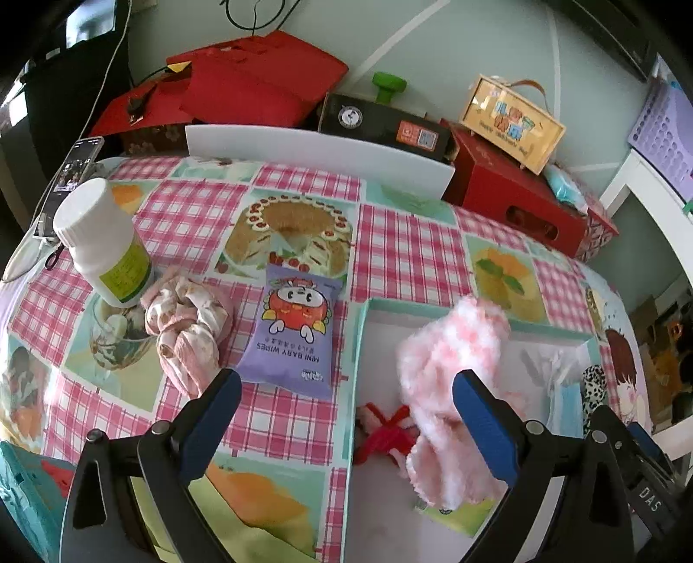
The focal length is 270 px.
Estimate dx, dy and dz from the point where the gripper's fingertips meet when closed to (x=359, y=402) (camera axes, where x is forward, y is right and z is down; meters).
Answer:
(0.036, 0.010, 0.034)

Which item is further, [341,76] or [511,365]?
[341,76]

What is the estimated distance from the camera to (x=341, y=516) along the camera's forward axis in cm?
12.4

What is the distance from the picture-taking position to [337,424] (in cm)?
15.9

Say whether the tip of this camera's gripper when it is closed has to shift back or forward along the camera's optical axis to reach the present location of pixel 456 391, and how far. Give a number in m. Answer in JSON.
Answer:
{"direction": "back", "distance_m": 0.028}

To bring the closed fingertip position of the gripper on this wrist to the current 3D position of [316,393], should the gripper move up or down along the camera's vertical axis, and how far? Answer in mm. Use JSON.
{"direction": "down", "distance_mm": 24}

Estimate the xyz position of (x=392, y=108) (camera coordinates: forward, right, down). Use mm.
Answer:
(279, 62, -247)

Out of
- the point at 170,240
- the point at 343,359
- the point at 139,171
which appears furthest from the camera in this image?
the point at 139,171

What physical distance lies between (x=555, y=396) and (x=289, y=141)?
1.384 feet

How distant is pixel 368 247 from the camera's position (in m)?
0.247

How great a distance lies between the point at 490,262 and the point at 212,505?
0.342m

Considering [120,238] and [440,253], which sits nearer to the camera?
[120,238]

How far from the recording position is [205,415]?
73 millimetres

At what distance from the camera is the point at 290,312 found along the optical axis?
6.98 inches

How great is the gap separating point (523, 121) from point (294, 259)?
50.7 cm

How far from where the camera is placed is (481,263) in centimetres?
26.8

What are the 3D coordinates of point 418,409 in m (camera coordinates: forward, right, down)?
(0.143, 0.043, 0.066)

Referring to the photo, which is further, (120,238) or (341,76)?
(341,76)

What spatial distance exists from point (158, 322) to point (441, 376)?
185 mm

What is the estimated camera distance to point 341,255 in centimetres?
23.5

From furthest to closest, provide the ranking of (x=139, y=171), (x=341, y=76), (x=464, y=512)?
(x=341, y=76)
(x=139, y=171)
(x=464, y=512)

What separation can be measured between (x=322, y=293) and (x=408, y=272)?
8.9 centimetres

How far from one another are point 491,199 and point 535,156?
6.77 inches

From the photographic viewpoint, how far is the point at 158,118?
0.943 feet

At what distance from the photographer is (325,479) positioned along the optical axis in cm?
13.7

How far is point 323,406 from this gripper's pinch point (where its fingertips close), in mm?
51

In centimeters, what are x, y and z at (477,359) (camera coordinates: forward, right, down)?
(14.0, 7.8, 3.6)
